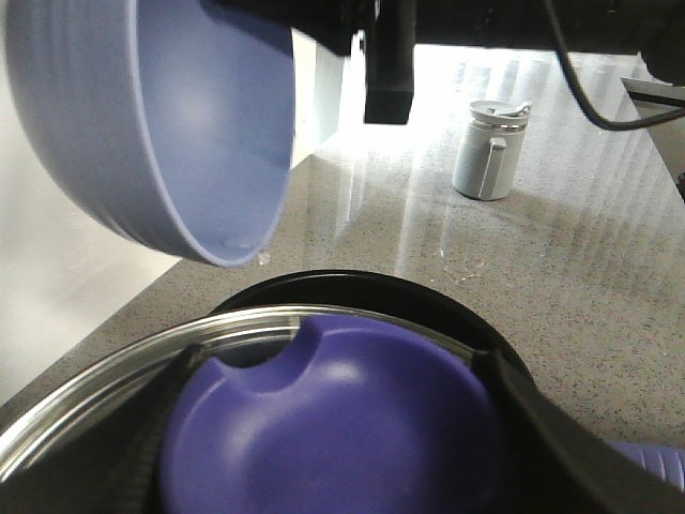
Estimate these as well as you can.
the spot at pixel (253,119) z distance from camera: 0.28 meters
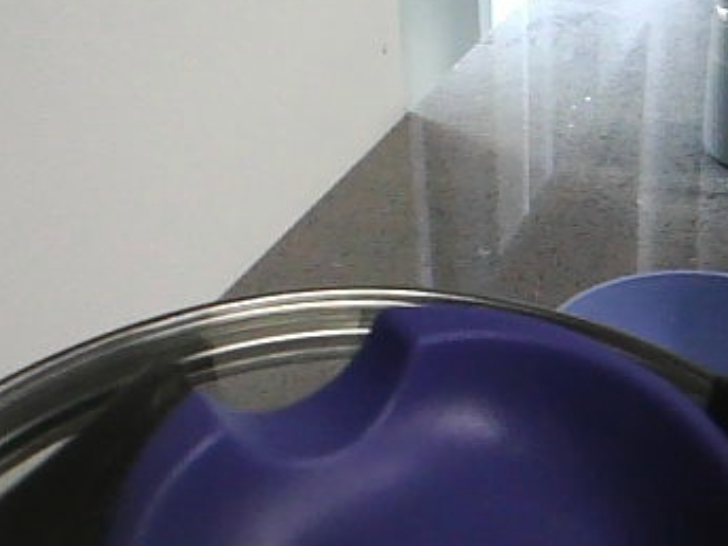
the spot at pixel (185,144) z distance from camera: 0.53 meters
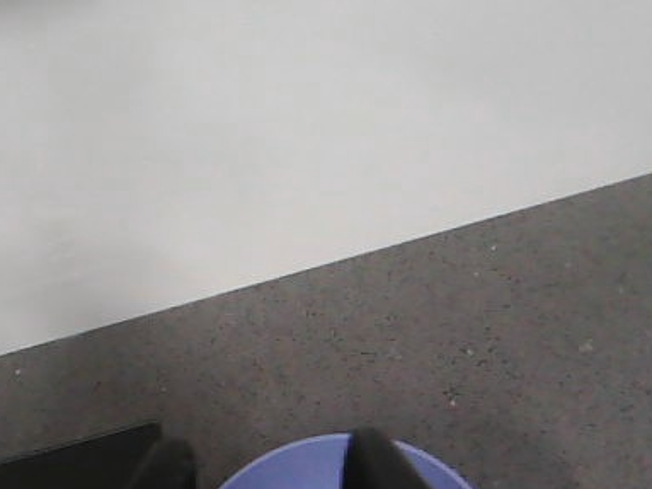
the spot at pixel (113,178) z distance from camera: 0.53 meters
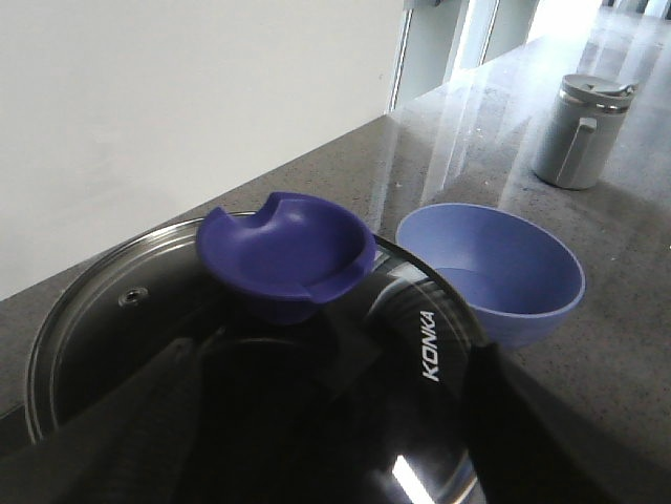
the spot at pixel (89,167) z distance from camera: 0.40 meters
